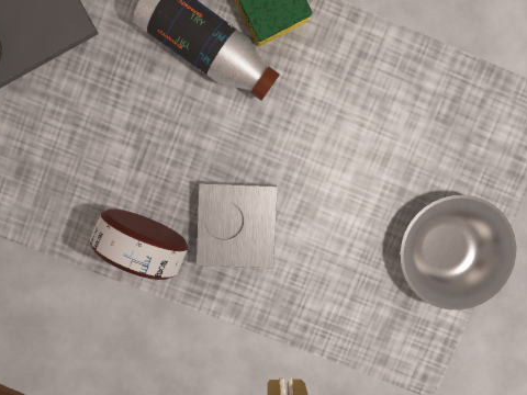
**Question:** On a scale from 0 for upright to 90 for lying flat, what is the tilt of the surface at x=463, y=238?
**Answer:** Approximately 90°

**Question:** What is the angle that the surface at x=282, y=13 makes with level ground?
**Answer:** Approximately 0°

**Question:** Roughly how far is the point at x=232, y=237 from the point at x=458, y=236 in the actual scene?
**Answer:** Approximately 9.1 inches

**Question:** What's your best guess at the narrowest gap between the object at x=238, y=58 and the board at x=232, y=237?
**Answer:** Approximately 3.2 inches

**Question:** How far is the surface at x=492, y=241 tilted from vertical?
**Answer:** Approximately 42°

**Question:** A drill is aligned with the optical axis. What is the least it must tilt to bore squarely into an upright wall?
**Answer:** Approximately 82°

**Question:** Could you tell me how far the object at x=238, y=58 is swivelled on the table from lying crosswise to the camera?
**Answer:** Approximately 35°

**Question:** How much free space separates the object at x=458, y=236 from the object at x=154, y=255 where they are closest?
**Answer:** Approximately 8.0 inches

